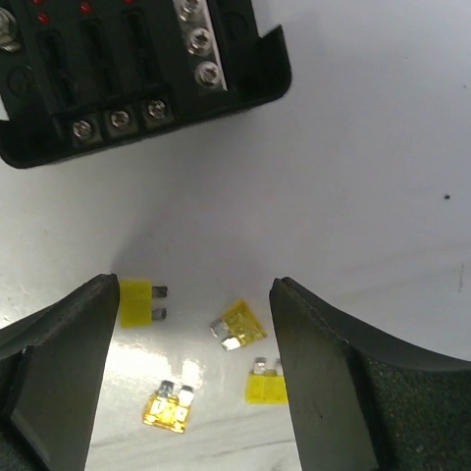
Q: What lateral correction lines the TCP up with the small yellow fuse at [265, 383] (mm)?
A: 34 mm to the right
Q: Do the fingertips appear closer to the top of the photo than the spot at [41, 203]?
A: no
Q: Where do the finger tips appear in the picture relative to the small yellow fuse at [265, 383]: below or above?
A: above
